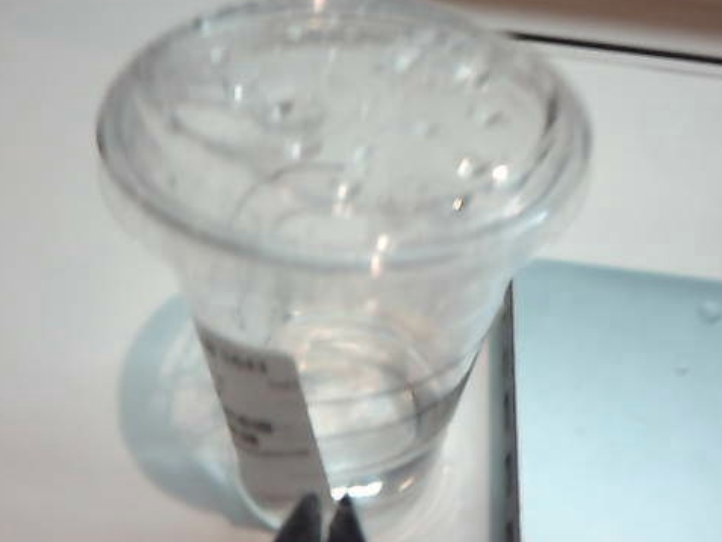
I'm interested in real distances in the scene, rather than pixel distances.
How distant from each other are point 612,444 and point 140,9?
0.380m

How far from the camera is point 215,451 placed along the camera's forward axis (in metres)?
0.218

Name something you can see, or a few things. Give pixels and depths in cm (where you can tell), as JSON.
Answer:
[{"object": "desk", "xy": [18, 183], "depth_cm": 30.6}, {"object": "coffee cup", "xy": [336, 246]}]

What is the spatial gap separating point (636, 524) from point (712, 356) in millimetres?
72

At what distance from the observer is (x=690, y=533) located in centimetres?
18.5

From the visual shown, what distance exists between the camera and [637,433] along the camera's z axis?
0.206 meters

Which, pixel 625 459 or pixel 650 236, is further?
pixel 650 236

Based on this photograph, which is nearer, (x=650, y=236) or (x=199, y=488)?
(x=199, y=488)

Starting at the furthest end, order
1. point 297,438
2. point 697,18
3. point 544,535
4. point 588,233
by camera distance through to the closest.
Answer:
point 697,18, point 588,233, point 544,535, point 297,438

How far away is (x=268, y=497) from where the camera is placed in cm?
18.2

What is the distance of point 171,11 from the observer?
17.17 inches

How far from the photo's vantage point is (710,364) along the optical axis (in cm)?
22.6

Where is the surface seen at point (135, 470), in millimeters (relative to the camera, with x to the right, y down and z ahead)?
(-68, 60, 213)

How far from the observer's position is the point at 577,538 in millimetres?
183

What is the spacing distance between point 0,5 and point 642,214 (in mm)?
394

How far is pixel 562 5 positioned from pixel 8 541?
17.92 inches

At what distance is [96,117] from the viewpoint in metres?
0.346

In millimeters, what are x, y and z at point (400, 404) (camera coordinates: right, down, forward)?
(9, 30, 155)
